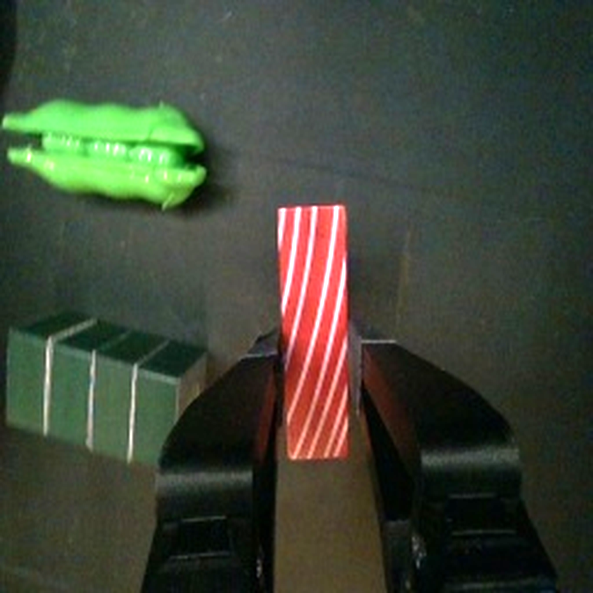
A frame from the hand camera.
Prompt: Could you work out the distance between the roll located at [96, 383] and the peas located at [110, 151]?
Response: That's roughly 82 millimetres.

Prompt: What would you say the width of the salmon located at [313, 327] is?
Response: Around 23 millimetres, I'd say.

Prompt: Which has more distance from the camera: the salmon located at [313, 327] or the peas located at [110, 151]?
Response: The peas.

